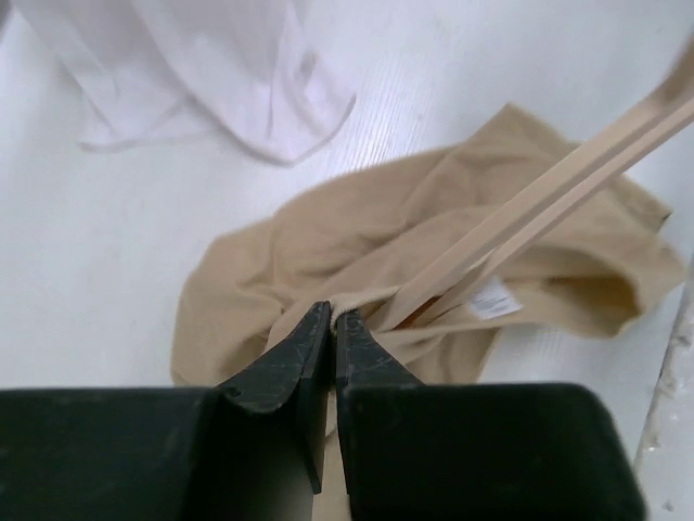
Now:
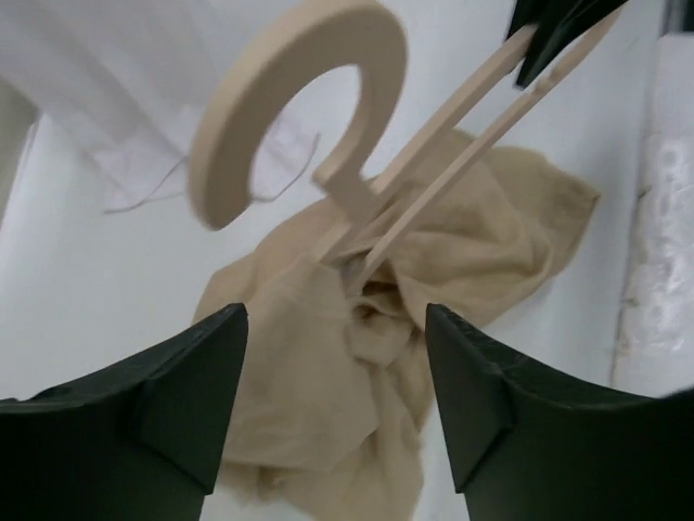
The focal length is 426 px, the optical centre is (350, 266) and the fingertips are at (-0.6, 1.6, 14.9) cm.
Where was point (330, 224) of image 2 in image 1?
[364, 202]
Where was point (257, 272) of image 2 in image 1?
[273, 249]
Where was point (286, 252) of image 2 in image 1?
[310, 229]
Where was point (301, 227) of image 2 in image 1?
[329, 202]
